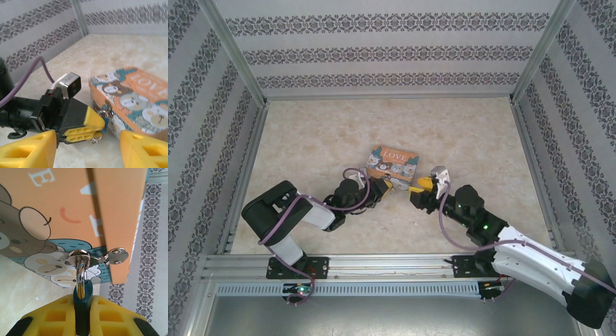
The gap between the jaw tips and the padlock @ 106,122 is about 14 centimeters.
